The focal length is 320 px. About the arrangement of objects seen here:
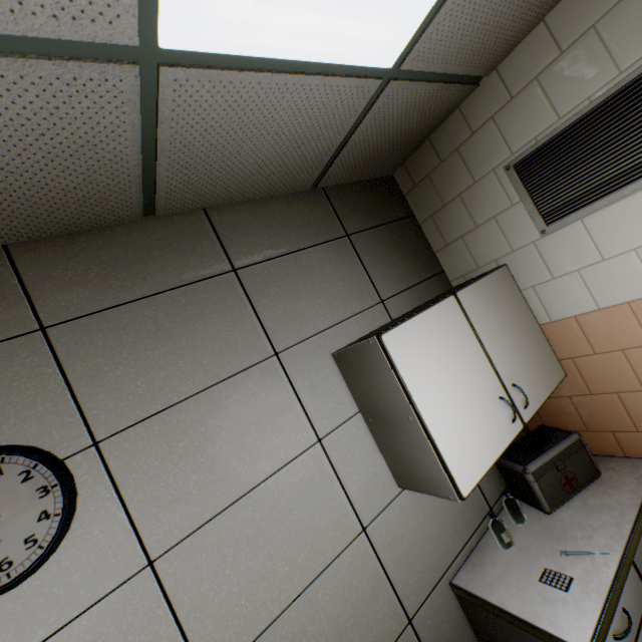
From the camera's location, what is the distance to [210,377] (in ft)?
4.82

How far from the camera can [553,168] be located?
1.71m

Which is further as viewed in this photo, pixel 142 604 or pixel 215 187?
pixel 215 187

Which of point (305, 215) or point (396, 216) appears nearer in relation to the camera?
point (305, 215)

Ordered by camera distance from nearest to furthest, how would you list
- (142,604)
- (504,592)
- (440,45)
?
(142,604) < (440,45) < (504,592)

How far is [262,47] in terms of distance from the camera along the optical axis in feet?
3.28

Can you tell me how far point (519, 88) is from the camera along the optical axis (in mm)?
1712

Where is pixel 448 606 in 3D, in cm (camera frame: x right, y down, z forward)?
(67, 150, 169)

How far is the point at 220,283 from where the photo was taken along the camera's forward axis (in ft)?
5.30

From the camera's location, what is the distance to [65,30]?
734 millimetres

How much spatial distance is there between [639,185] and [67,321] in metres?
2.58

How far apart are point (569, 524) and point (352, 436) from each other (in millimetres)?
1216

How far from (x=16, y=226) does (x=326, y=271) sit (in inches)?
54.6

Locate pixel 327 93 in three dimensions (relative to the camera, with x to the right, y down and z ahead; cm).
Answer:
(3, -94, 132)

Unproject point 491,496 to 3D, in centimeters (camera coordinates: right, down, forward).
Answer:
(108, 111, 203)

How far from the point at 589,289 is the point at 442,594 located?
1.83m

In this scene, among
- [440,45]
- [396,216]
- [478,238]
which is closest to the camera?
[440,45]

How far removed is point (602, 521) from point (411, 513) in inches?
36.5

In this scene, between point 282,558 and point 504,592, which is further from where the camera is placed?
point 504,592

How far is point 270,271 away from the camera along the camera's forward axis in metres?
1.77

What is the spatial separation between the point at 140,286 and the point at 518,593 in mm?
2217

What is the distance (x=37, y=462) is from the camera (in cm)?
109

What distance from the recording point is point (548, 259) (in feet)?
6.21
